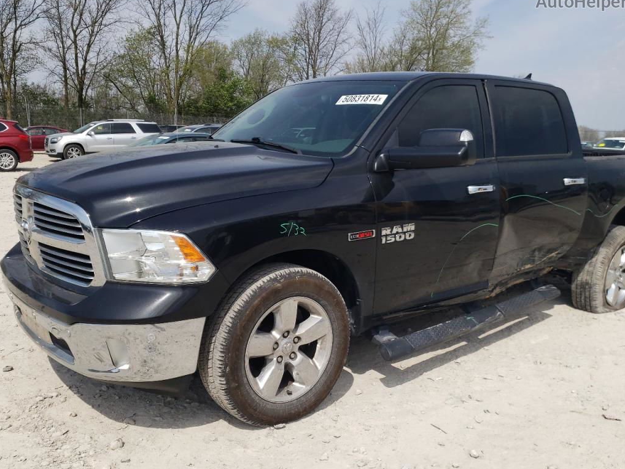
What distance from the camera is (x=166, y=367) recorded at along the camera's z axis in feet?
8.33

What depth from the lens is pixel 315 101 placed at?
12.1ft

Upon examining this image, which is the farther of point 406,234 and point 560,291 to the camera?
point 560,291

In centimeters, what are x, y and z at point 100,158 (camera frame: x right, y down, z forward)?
(-119, -43, 317)

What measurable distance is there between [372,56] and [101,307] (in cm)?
3547

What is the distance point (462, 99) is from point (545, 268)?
172 cm

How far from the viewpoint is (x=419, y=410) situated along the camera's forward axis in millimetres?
3183

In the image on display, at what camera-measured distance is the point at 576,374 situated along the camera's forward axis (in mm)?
3711

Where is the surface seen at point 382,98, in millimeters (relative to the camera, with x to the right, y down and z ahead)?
(436, -840, 3369)

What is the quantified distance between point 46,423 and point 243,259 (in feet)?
4.74

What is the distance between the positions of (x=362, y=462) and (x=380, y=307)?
905 millimetres

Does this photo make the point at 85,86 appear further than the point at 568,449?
Yes

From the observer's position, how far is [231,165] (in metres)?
2.90

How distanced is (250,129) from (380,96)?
38.4 inches

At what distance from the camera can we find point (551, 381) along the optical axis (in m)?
3.61

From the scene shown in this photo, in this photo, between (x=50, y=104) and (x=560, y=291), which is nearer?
(x=560, y=291)

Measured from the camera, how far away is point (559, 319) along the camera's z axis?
15.7ft

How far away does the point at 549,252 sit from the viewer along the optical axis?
169 inches

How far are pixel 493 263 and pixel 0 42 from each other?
40.1m

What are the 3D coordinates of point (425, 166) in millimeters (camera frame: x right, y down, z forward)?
(630, -380, 3023)

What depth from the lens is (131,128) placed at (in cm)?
2321

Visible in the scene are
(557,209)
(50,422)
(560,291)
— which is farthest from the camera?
(560,291)

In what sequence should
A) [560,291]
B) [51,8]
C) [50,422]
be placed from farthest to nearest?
[51,8]
[560,291]
[50,422]
